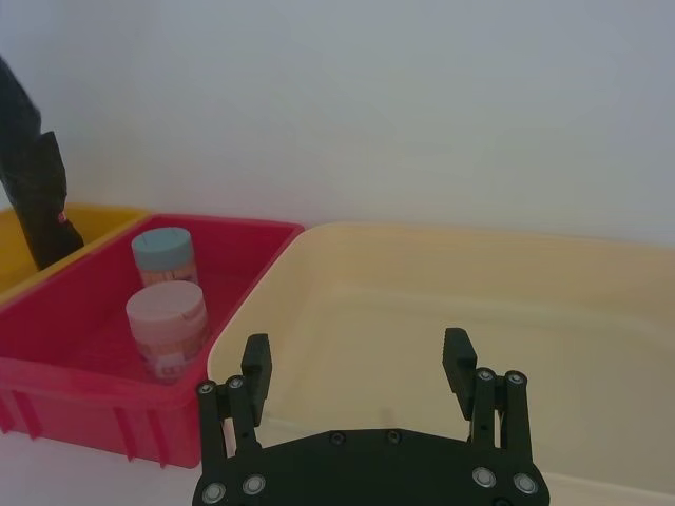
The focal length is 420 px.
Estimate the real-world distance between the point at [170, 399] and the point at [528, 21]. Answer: 34.7 centimeters
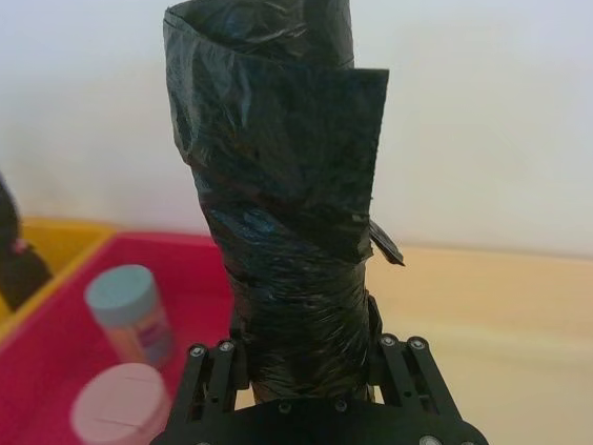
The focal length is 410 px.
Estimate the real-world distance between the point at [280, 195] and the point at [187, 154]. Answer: 2.5 centimeters
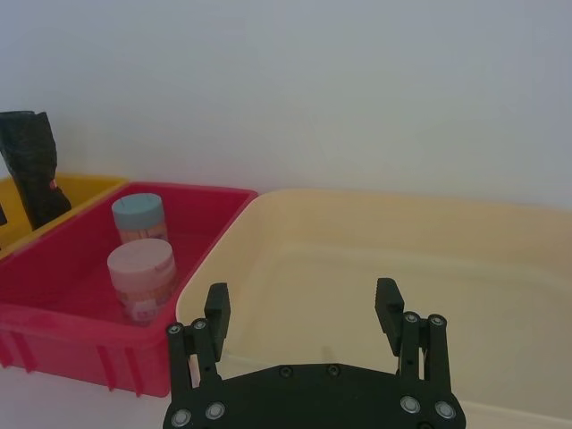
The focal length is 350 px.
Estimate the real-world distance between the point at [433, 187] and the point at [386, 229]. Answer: 6.8 centimeters
